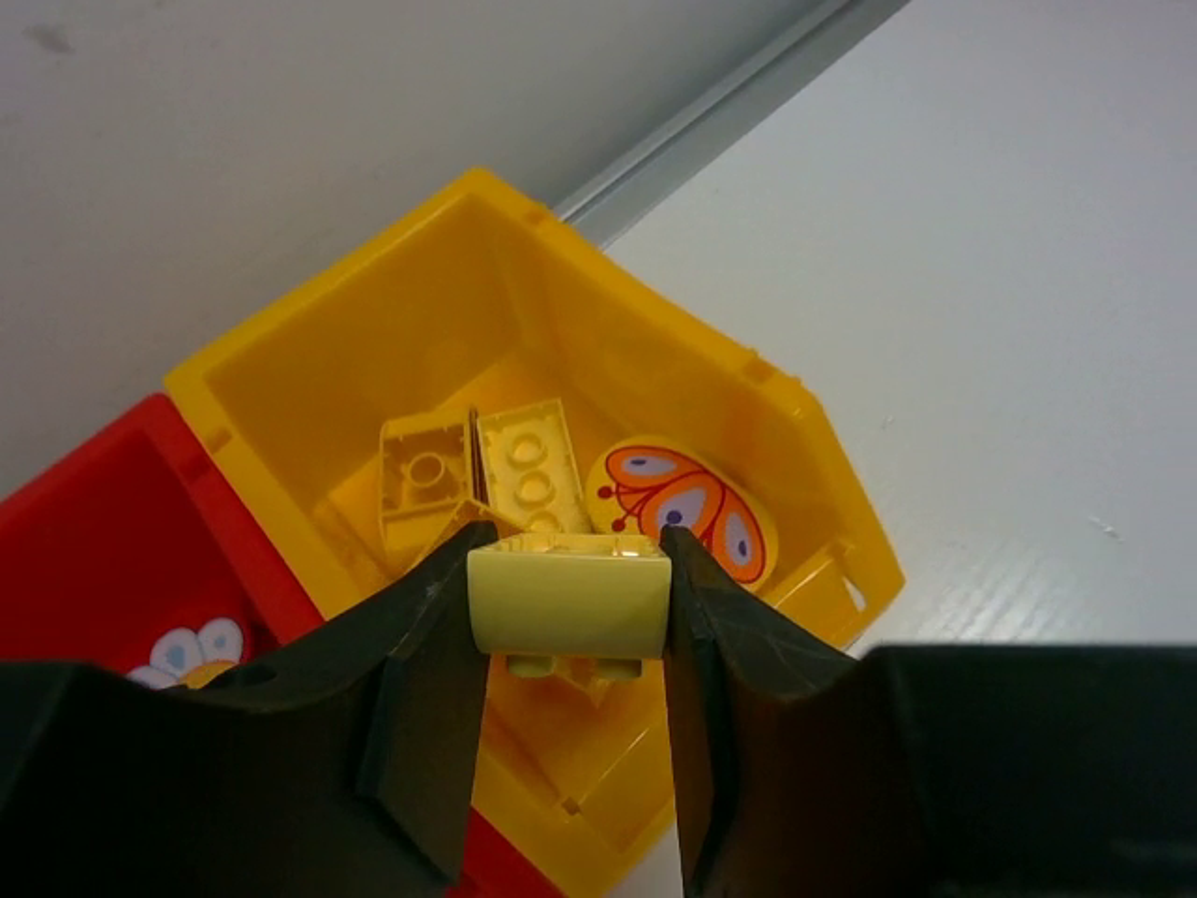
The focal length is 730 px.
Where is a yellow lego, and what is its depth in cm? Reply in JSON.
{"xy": [533, 487], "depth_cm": 25.0}
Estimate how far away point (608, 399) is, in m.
0.254
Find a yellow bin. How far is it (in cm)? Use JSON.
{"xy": [475, 304], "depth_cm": 26.1}
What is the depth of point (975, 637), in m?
0.219
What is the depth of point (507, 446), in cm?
25.7
